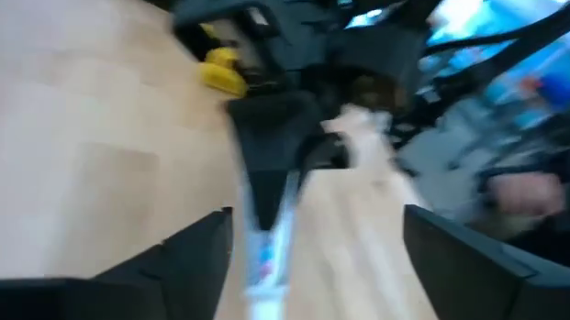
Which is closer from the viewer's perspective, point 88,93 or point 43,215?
point 43,215

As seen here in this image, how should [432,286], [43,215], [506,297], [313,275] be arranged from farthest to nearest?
[313,275] > [43,215] > [432,286] > [506,297]

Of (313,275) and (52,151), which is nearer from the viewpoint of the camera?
(52,151)

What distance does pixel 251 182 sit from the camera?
16.0 centimetres

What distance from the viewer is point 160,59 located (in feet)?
1.053

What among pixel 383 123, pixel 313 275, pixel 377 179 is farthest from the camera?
pixel 383 123

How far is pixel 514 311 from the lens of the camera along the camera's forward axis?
0.059m

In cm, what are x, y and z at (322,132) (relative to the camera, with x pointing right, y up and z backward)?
(2.4, 1.7, -18.9)

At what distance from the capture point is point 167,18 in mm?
389

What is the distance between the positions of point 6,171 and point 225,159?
14.6cm

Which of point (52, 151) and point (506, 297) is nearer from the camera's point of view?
point (506, 297)

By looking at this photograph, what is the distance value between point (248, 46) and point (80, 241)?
5.58 inches

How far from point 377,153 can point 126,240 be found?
0.375 metres

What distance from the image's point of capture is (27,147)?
0.185m

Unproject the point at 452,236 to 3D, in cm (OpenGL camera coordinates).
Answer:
(4.5, -2.0, -7.8)

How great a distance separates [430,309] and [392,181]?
0.183 meters

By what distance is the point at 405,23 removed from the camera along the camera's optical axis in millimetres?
175

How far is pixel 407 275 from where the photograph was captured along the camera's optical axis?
29.8 cm

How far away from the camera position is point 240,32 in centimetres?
13.9

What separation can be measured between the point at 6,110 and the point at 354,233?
292mm

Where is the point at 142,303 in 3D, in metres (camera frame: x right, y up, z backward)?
(-0.025, -0.026, -0.053)

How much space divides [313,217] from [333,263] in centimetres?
4.6

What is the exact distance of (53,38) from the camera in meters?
0.259
